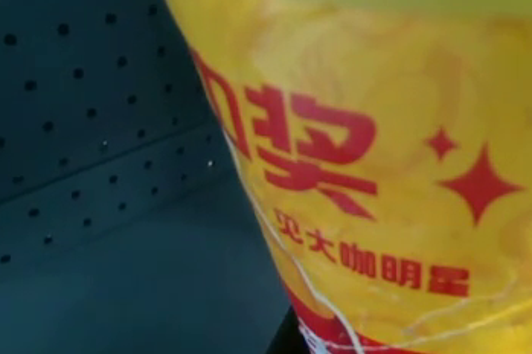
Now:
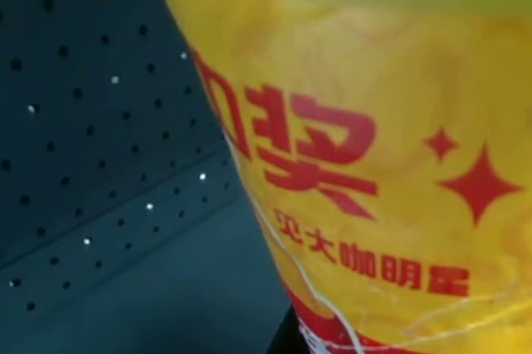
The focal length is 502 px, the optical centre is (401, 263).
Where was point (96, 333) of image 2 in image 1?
[175, 248]
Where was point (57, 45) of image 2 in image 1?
out of view
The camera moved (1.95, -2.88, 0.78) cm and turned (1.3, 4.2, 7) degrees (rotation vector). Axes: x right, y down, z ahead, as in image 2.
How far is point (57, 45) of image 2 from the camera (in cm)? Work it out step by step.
Match in image 1: out of view, so can't triangulate
Depth by eye: about 25.9 cm
